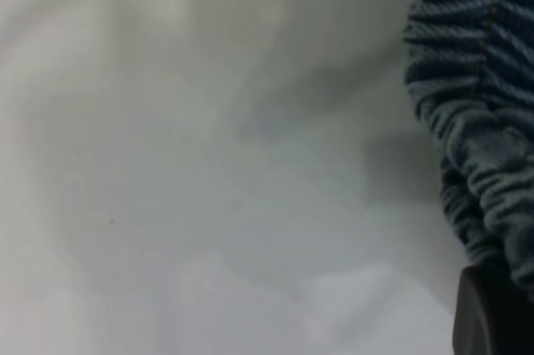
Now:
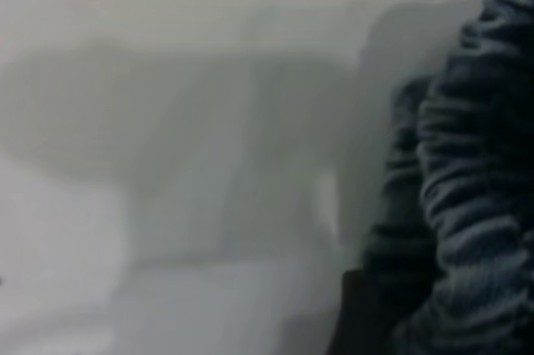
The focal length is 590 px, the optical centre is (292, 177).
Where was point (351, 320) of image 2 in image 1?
on the gripper
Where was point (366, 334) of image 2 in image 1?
on the gripper
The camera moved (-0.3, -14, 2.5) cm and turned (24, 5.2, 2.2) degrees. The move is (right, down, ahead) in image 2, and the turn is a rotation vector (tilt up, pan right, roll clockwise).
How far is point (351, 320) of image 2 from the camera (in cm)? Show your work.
Match in image 1: it moves with the camera, so can't triangulate
Depth ≈ 10.4 cm
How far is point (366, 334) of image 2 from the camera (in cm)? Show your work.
Match in image 1: it moves with the camera, so can't triangulate
Depth ≈ 9.9 cm
